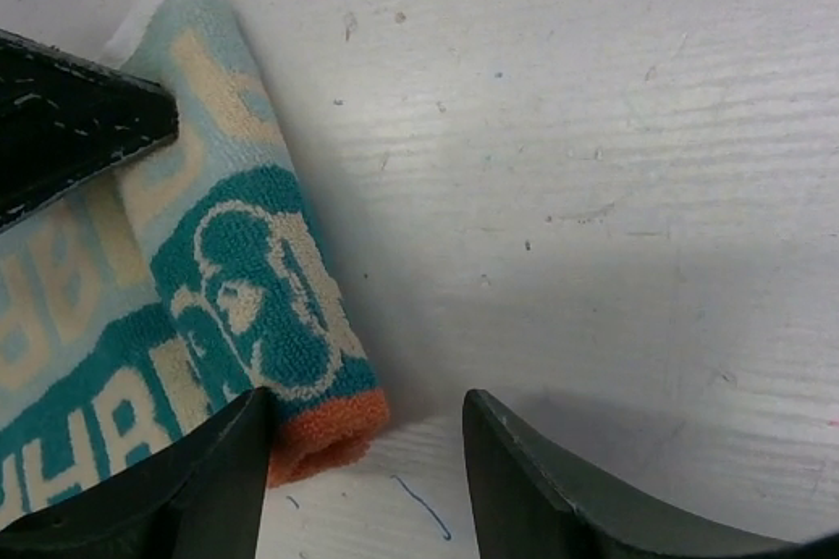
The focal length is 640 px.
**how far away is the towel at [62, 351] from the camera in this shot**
8.5 inches

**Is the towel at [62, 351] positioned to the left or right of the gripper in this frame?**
Left

